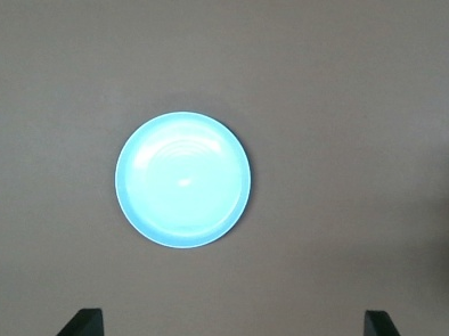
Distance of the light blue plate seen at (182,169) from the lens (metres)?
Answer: 0.61 m.
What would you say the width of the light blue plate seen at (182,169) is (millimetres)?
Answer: 186 mm.
